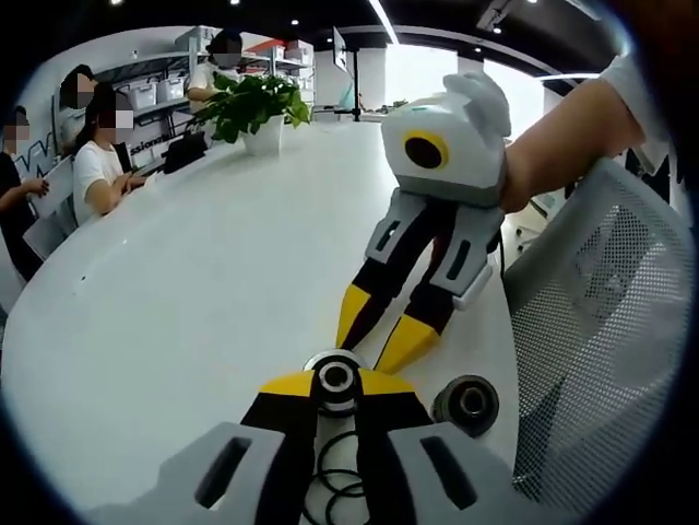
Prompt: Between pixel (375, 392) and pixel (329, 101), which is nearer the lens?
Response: Pixel (375, 392)

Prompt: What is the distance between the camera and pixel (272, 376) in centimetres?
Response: Roughly 14.0 cm

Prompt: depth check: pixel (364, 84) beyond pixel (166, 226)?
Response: Yes

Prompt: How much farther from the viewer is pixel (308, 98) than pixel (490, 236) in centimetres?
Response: Roughly 319.9 cm

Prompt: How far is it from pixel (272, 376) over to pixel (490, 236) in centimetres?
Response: Roughly 16.8 cm

